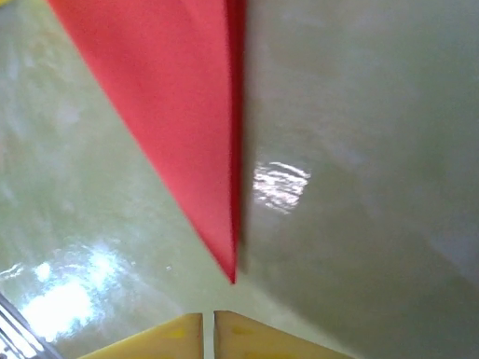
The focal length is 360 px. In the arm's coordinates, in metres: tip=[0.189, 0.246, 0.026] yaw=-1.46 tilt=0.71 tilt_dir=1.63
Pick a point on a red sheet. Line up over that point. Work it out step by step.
Red sheet: at (156, 27)
Where the gripper would land: (250, 290)
Offset right in the image ≈ -0.029 m
Offset up in the image ≈ 0.072 m
Image right, in the arm's axes = (cos(yaw), sin(yaw)) = (cos(-1.46), sin(-1.46)) = (0.111, -0.994)
Image up, in the arm's axes = (-sin(yaw), cos(yaw)) = (0.994, 0.111)
Move = offset right · image right + offset up · image up = -0.029 · (0.111, -0.994) + 0.072 · (0.994, 0.111) = (0.068, 0.037) m
Target = tip + move = (0.189, 0.246) + (0.068, 0.037) = (0.257, 0.283) m
Distance to move = √(0.068² + 0.037²) = 0.077 m
Lined up already (within 0.02 m)? 0.077 ≥ 0.02, so no
